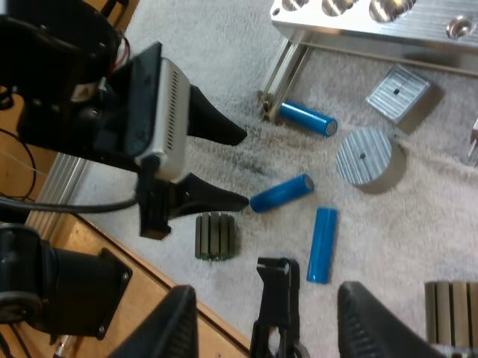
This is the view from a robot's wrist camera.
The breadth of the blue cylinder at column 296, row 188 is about 0.018 m.
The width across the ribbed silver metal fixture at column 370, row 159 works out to 0.056 m.
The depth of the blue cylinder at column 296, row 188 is 0.424 m.
